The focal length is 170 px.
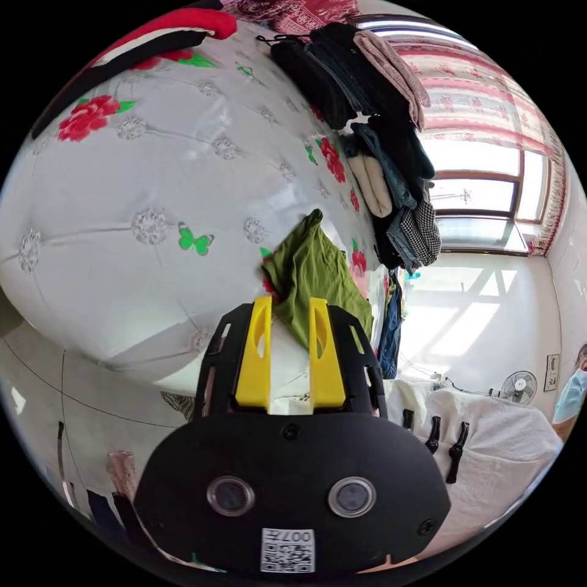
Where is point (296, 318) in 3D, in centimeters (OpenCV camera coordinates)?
(0.3, 2.4, 21.7)

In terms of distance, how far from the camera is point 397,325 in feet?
2.92

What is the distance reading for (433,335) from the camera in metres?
1.50

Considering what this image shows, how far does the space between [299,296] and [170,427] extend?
0.20m

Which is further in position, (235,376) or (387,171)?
(387,171)

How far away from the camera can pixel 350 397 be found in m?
0.06

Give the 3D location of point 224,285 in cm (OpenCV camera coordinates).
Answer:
(-6.6, -1.3, 15.2)

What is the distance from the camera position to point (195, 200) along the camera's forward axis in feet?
0.41

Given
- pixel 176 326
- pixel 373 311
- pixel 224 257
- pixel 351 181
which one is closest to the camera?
pixel 176 326

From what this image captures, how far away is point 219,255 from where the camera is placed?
0.15m

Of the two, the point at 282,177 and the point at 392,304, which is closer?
the point at 282,177

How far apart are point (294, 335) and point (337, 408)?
17.1cm

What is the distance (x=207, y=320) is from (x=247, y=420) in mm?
110

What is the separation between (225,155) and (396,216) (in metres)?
0.61

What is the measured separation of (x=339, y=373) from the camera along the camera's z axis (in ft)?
0.23

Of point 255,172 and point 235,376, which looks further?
point 255,172

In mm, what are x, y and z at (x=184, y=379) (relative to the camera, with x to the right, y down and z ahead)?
(-92, 67, 118)

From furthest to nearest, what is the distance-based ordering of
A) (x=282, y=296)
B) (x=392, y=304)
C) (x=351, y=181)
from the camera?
1. (x=392, y=304)
2. (x=351, y=181)
3. (x=282, y=296)

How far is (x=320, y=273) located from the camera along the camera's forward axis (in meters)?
0.27

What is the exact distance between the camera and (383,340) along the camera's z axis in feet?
2.51

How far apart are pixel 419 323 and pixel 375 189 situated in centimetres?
177.4

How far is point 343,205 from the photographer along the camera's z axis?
38.3 centimetres

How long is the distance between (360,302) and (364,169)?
43.0cm
